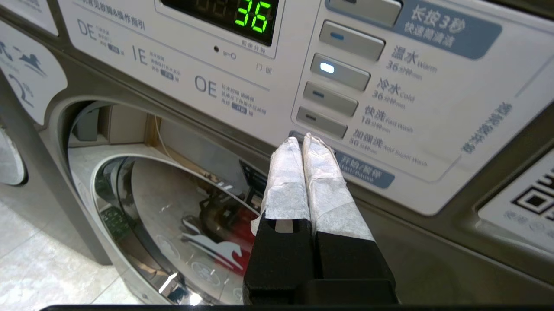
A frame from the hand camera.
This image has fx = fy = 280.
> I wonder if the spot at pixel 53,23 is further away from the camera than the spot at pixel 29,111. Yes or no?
No.
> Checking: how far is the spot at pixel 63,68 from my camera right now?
About 25.4 centimetres.
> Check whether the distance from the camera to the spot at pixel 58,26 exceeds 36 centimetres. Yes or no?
No.
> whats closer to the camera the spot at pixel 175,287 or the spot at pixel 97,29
The spot at pixel 97,29.
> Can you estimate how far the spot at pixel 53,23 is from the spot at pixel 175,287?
About 51.3 centimetres.
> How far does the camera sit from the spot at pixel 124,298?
About 86.0 centimetres.
